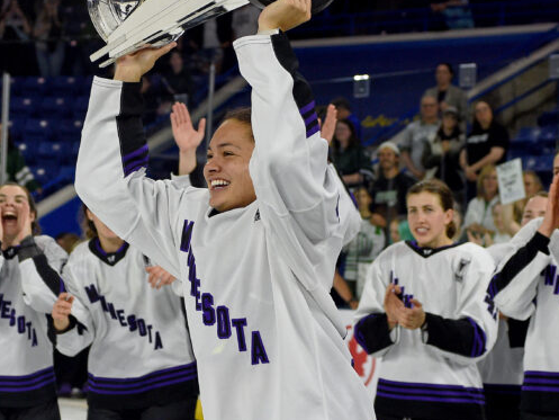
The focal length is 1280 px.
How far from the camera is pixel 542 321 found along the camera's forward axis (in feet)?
15.1

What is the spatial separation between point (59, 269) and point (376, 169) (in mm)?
3314

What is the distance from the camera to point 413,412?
470 cm

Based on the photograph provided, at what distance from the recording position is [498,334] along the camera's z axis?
529 cm

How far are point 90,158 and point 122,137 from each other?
0.08m

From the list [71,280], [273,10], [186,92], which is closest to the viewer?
[273,10]

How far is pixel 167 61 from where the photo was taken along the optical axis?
10.0 m

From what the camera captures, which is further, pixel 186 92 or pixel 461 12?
pixel 461 12

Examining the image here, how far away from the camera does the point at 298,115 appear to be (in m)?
2.46

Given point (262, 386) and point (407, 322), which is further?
point (407, 322)

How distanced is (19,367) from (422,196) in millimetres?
1722

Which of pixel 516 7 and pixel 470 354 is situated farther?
pixel 516 7

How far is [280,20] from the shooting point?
245 cm

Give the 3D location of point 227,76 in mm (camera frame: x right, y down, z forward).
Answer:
(-371, -958, 9147)

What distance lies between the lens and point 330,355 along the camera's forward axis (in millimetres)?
2638

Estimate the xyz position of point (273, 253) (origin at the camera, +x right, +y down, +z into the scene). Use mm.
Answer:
(-12, 90, 2620)

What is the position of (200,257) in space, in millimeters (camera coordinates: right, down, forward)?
(-170, 102, 2764)

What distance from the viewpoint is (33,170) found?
10.4 m

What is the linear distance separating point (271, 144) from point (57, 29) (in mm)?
12521

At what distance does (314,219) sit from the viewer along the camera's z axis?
2.50 metres

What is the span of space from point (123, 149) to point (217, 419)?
65cm

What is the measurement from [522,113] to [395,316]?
4723mm

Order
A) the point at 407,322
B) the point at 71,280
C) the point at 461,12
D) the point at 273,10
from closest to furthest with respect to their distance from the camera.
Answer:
the point at 273,10
the point at 407,322
the point at 71,280
the point at 461,12
